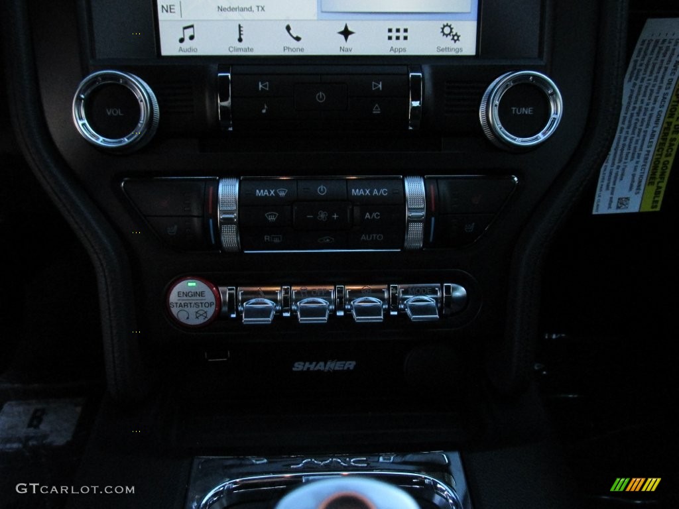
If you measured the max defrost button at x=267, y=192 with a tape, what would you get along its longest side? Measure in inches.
1.2 inches.

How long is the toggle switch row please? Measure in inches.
6.6 inches.

